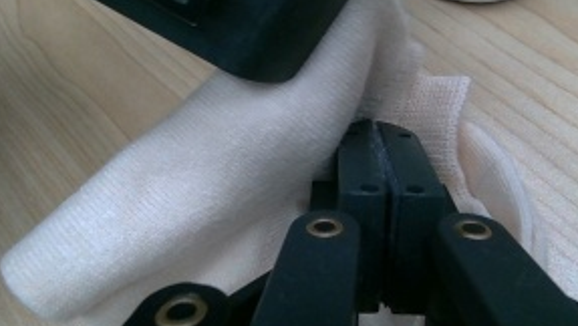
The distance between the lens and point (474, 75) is 130 mm.
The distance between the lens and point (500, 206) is 98 mm.
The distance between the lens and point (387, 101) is 100 mm.
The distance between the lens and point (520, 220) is 99 mm.
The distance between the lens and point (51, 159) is 144 mm.
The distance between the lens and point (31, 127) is 151 mm.
